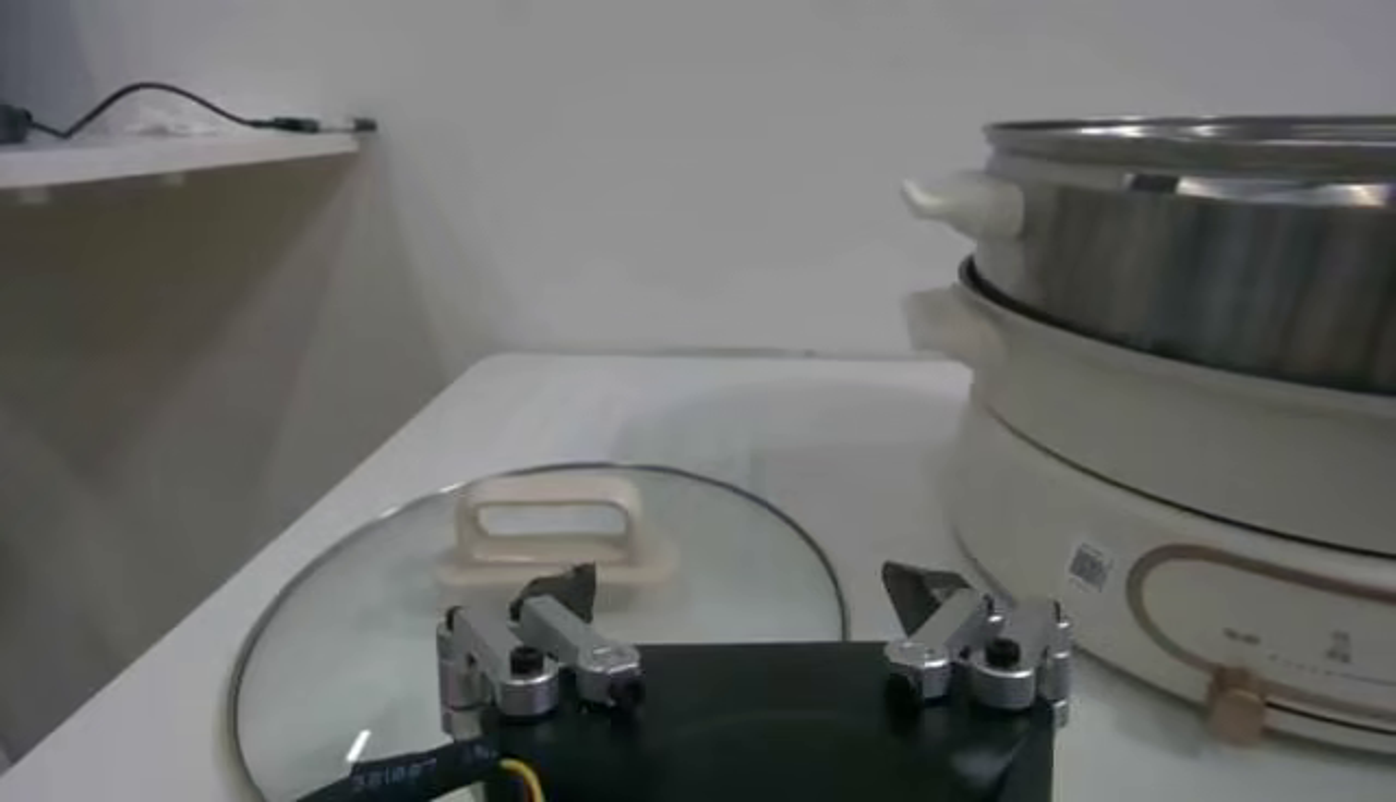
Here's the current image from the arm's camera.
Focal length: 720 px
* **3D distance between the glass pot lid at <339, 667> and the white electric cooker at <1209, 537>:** 37 centimetres
